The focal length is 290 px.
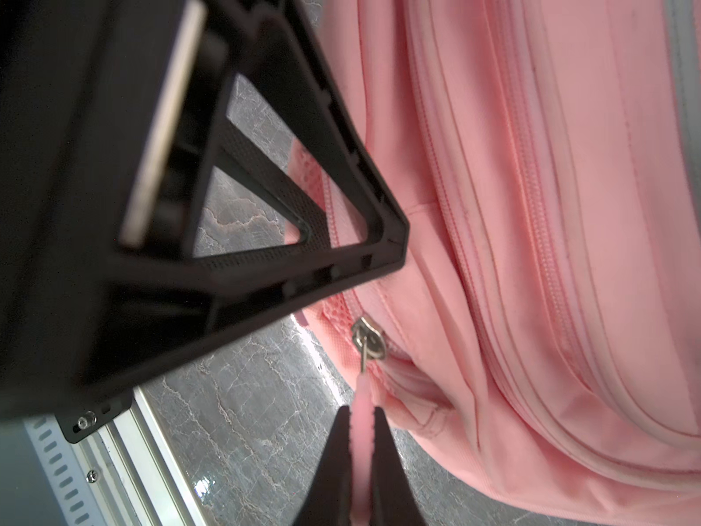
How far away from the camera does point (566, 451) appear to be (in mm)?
106

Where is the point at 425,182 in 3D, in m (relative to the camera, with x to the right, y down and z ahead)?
(0.026, -0.026, 0.100)

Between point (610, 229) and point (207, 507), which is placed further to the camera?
point (207, 507)

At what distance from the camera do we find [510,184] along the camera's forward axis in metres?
0.093

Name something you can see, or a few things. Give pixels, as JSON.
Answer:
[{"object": "metal zipper slider", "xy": [369, 342]}]

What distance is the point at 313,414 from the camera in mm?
226

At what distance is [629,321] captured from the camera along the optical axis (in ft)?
0.303

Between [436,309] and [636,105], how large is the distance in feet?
0.277

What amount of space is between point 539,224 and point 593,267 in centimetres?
2.0

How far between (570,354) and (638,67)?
3.39 inches

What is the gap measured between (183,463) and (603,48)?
350 millimetres

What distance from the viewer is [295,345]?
0.744 ft

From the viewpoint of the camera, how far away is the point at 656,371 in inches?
3.72

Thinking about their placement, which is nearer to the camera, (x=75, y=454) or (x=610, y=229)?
(x=610, y=229)

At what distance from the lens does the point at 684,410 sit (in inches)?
3.81

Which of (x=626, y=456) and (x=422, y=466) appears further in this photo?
(x=422, y=466)

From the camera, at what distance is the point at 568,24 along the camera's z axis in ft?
0.278

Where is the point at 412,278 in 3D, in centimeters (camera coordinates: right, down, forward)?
(2.0, 0.4, 9.4)
